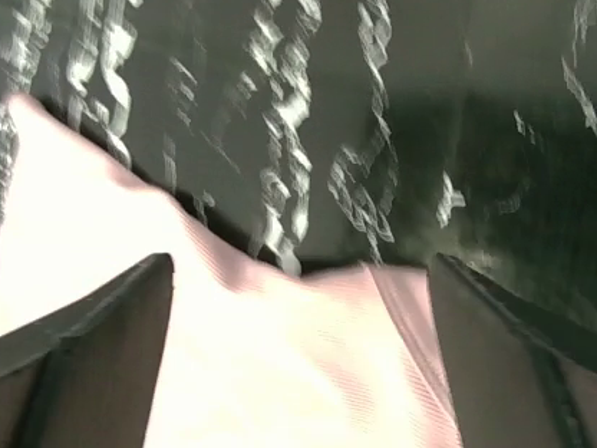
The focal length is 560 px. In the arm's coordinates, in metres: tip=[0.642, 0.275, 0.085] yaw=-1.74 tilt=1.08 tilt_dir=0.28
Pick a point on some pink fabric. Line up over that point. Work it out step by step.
Pink fabric: at (302, 417)
Going straight down, the gripper lands at: (427, 251)
Offset right in the image ≈ -0.062 m
Offset up in the image ≈ -0.072 m
Image right, in the arm's axes = (cos(yaw), sin(yaw)) = (cos(-1.74), sin(-1.74)) = (-0.168, -0.986)
Image up, in the arm's axes = (-sin(yaw), cos(yaw)) = (0.986, -0.168)
Move = offset right · image right + offset up · image up = -0.062 · (-0.168, -0.986) + (-0.072) · (0.986, -0.168) = (-0.061, 0.073) m
Target = tip + move = (0.642, 0.275) + (-0.061, 0.073) = (0.581, 0.348) m
Distance to move = √((-0.061)² + 0.073²) = 0.095 m
Lined up already (within 0.02 m)? 0.095 ≥ 0.02, so no
